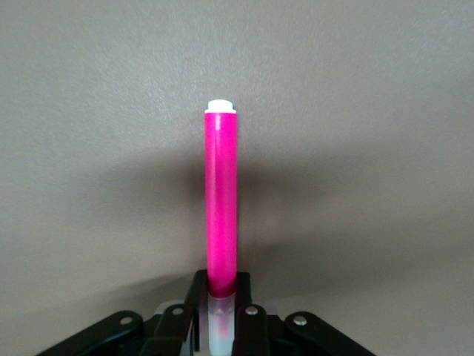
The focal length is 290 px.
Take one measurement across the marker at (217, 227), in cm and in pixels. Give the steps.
Real size ~ 1.4 cm
Edges: (207, 227), (236, 227)
Size in the image = 236 - 207 = 29 px
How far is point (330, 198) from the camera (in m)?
0.14
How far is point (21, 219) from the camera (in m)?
0.13
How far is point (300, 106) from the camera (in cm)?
13.5
